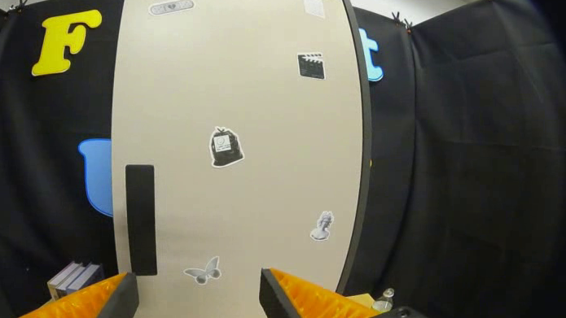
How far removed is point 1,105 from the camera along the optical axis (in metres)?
0.55

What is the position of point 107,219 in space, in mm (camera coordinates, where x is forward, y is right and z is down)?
(744, -585, 244)

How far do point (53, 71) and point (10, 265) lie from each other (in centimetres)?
92.5

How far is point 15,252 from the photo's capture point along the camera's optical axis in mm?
576

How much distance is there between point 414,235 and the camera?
1122mm

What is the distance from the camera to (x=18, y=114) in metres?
0.59

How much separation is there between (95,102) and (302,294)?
91.2 centimetres

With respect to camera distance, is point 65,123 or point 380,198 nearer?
point 65,123

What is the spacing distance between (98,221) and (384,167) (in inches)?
46.08

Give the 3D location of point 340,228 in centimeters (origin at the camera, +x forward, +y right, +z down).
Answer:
(41.3, 9.7, 12.5)

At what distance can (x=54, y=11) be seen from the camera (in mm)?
606

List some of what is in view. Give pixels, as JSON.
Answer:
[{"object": "dark vertical handle", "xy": [142, 219]}, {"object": "tall beige shoe cabinet door", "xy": [234, 168]}, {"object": "small clear bottle", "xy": [384, 300]}]

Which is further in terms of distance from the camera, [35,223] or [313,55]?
[35,223]

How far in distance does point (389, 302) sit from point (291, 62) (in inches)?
29.21

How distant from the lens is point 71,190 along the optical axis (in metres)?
0.69

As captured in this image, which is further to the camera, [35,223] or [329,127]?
[35,223]

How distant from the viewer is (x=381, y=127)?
1110mm

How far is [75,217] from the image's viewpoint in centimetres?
69.8
